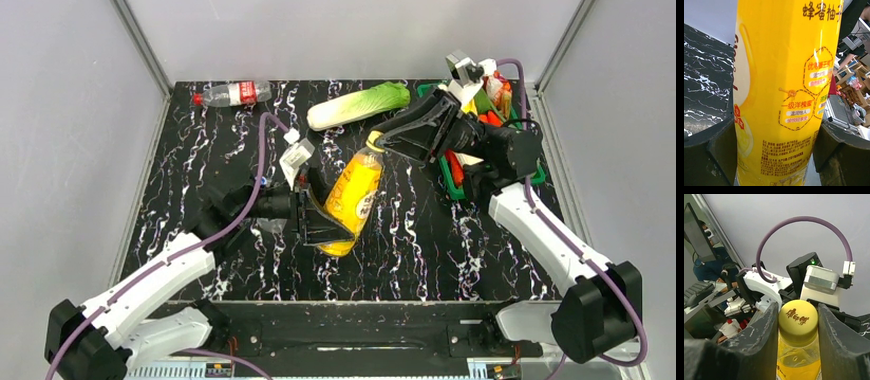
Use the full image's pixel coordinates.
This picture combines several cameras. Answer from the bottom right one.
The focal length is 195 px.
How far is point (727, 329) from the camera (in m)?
0.928
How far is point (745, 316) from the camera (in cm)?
152.6
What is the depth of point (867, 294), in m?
0.836
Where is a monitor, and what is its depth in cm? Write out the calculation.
Location: (694, 231)
Edge pixels: (684, 211), (709, 261)
Span in the image = sqrt((709 - 684)**2 + (261 - 211)**2) = 56 px
True span ~ 20.1 cm
Depth = focal length * true span / span in the image = 195 * 20.1 / 56 = 70.0 cm
